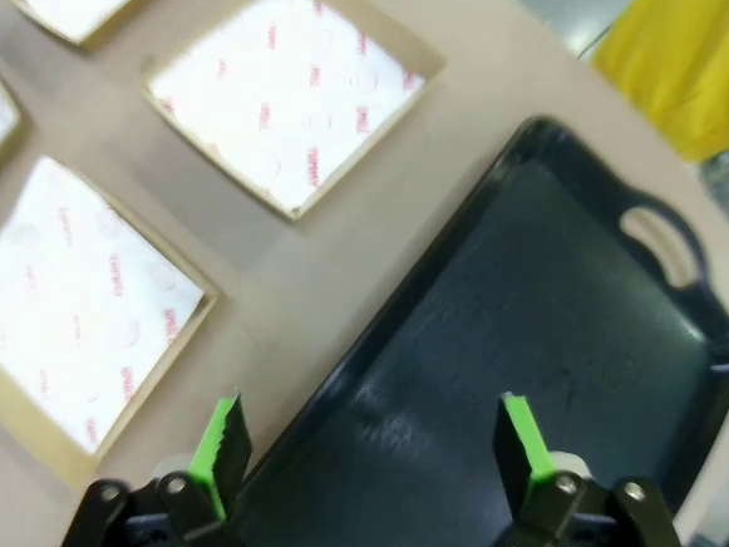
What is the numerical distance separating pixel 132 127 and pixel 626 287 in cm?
35.7

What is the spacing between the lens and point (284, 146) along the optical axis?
27.0 centimetres

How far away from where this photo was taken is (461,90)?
0.976 ft

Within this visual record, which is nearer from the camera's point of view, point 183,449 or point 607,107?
point 183,449

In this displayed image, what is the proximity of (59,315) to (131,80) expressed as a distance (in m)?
0.160

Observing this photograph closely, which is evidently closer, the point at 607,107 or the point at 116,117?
the point at 116,117

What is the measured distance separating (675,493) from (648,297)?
0.521ft

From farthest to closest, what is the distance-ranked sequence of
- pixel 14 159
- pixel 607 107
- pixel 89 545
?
pixel 607 107
pixel 14 159
pixel 89 545

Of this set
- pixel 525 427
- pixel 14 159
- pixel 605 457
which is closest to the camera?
pixel 525 427

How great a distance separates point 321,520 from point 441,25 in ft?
1.137

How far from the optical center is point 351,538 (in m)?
0.239

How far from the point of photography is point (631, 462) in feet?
0.908

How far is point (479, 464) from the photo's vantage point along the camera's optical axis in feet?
0.846

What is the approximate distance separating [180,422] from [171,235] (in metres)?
0.109

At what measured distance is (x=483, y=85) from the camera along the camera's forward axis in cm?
30.2

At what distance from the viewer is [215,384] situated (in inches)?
9.63

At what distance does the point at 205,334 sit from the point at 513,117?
25.2cm

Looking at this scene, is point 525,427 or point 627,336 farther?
point 627,336

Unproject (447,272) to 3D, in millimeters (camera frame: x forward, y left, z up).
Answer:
(271, -50, 0)

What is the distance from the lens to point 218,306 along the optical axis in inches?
9.90

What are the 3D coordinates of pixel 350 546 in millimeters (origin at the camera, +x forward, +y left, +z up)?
(238, 8, -163)

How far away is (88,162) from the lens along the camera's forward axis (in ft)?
0.816

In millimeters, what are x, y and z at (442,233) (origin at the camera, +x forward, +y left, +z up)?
(250, -43, 22)
